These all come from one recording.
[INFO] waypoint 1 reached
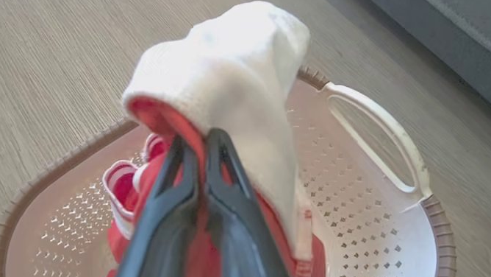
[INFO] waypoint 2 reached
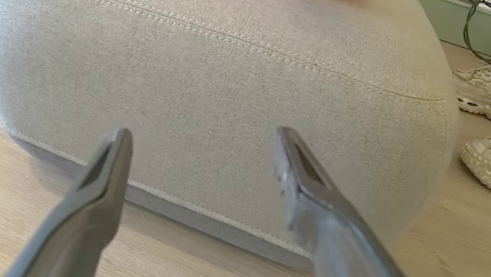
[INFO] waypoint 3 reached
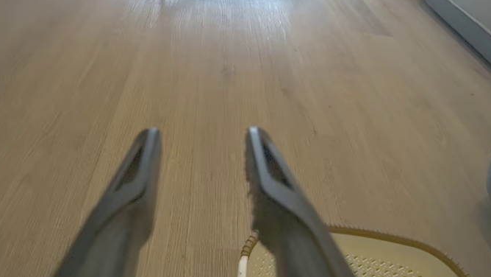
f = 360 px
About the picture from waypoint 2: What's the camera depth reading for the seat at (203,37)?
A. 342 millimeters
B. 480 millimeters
A

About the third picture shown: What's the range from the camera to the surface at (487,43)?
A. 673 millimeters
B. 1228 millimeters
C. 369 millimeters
B

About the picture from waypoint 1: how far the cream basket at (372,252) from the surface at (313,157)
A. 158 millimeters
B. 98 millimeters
B

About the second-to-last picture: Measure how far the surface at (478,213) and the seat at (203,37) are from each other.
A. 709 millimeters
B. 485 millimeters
A

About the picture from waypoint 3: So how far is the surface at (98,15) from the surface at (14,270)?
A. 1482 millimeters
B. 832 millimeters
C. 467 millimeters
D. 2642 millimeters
B

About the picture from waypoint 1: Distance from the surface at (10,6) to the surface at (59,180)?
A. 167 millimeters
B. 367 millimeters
B

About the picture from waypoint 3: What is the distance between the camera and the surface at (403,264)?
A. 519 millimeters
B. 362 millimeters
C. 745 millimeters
A

